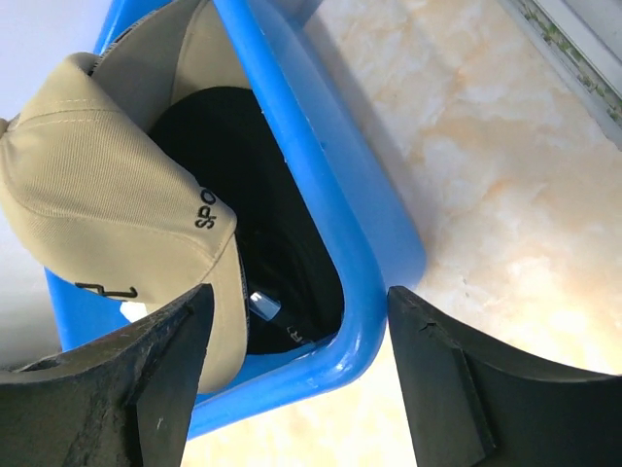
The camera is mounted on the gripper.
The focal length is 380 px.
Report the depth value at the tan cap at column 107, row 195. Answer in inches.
8.0

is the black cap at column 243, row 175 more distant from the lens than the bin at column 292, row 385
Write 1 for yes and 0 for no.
1

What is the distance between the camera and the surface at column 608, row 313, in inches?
7.8

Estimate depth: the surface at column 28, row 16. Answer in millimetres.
271

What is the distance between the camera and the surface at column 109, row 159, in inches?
7.8

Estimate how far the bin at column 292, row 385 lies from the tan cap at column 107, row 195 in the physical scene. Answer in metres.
0.139

